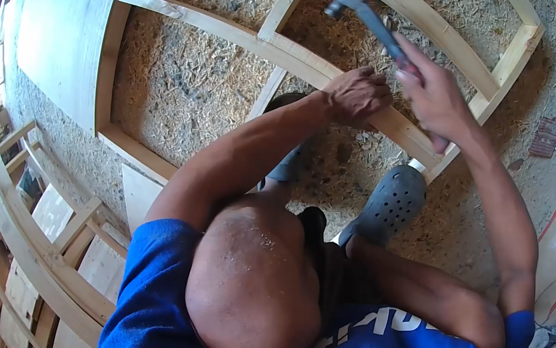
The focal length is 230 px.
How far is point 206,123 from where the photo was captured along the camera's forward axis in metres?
0.575

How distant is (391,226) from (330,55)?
0.388 m

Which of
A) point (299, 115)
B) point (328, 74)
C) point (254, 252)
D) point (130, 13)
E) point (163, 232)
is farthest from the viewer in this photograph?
point (130, 13)

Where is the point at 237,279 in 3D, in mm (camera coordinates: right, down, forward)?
(-28, 68, 139)

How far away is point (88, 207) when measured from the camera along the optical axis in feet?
2.890

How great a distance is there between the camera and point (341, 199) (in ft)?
2.018

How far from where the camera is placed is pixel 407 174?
1.374ft

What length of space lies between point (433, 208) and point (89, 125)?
44.44 inches

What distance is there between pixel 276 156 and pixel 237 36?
0.837ft

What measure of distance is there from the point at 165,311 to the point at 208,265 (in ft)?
0.184

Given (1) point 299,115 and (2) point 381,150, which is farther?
(2) point 381,150

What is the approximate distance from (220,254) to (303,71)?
0.352 m

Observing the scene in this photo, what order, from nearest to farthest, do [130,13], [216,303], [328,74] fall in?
[216,303] → [328,74] → [130,13]

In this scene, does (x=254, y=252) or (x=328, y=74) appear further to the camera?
(x=328, y=74)

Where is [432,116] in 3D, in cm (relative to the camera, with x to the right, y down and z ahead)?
(18.8, -7.2, 23.2)

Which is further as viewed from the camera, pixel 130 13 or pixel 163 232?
pixel 130 13

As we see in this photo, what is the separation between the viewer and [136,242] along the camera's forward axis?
181 mm

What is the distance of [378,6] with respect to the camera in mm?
335

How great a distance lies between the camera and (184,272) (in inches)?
6.35

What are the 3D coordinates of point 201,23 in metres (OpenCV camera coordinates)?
(-0.160, -0.301, 0.375)

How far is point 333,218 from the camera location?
25.67 inches

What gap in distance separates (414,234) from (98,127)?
1128 mm

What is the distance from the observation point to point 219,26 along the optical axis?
1.223 feet
